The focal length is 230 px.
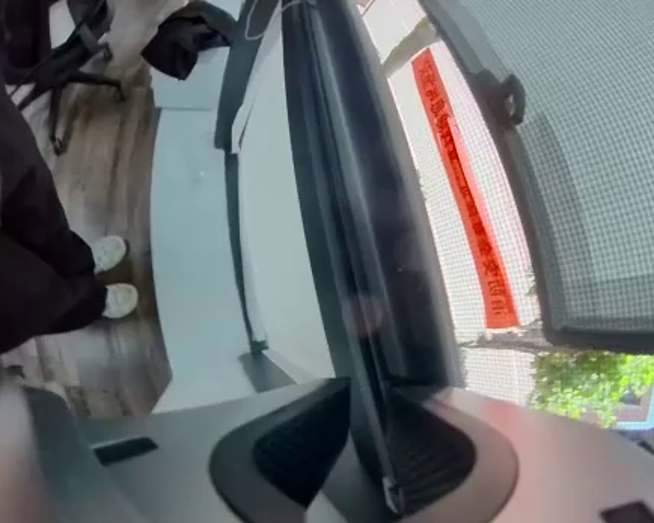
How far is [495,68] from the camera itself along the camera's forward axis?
0.843 ft

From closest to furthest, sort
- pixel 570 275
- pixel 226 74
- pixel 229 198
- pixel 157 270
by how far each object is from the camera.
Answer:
pixel 570 275, pixel 226 74, pixel 157 270, pixel 229 198

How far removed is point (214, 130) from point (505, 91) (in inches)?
42.78

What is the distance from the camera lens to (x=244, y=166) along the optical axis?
820 mm

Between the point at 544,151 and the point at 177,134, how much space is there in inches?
48.92

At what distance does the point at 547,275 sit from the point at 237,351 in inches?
37.10

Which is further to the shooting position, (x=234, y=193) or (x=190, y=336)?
(x=234, y=193)

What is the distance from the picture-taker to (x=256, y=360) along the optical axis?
75.0cm

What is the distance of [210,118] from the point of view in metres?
0.92

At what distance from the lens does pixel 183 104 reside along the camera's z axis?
2.745 ft

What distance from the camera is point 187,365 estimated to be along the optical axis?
0.75 meters

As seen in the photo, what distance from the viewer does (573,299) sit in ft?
0.70

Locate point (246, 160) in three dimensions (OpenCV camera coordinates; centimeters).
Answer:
(-30.1, -36.5, 79.2)

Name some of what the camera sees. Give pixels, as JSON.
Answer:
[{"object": "bar", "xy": [344, 189]}]

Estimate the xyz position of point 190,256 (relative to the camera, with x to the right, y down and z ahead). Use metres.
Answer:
(-0.526, -0.018, 0.836)

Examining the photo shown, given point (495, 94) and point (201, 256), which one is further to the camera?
point (201, 256)

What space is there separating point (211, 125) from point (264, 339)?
956mm

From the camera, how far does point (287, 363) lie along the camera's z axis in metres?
0.62
